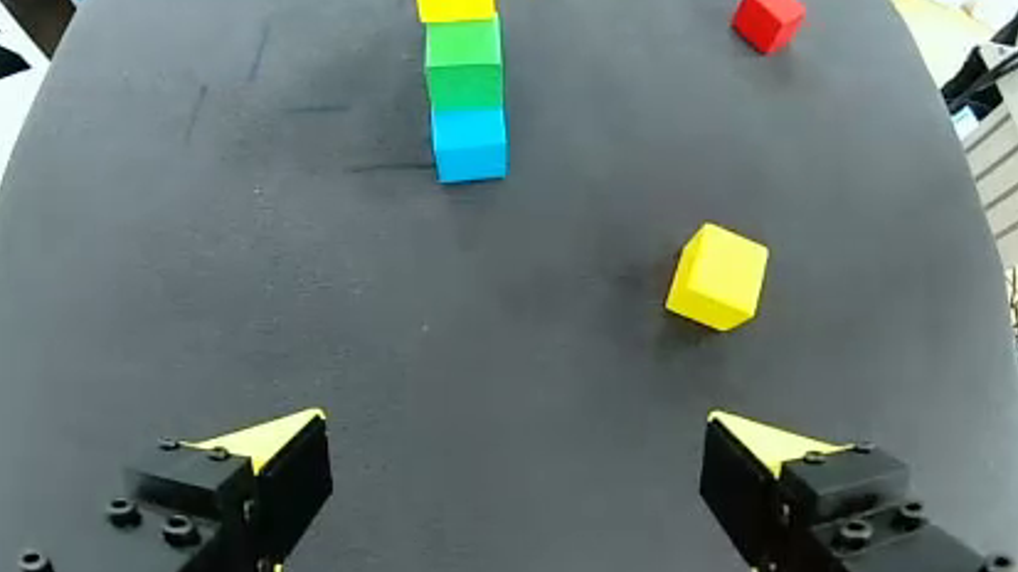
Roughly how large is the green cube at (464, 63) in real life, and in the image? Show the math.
Real span ≈ 2.8 cm
Endpoints: (427, 66), (501, 61)
Apparent span = √((501 - 427)² + (66 - 61)²) = 74 px
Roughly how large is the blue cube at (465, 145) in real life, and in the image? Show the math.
Real span ≈ 3.0 cm
Endpoints: (435, 145), (506, 145)
Apparent span = 506 - 435 = 71 px
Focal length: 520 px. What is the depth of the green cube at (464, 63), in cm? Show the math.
Distance = focal length × real span / apparent span = 520 × 2.8 / 74 = 19.7 cm
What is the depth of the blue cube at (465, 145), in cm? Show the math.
Distance = focal length × real span / apparent span = 520 × 3.0 / 71 = 22.0 cm
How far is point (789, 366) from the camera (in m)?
0.207
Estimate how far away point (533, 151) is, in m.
0.245
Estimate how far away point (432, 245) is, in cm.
22.6
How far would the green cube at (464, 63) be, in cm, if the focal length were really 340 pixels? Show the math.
Distance = focal length × real span / apparent span = 340 × 2.8 / 74 = 12.9 cm
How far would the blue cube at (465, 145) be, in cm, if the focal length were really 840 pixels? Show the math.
Distance = focal length × real span / apparent span = 840 × 3.0 / 71 = 35.5 cm
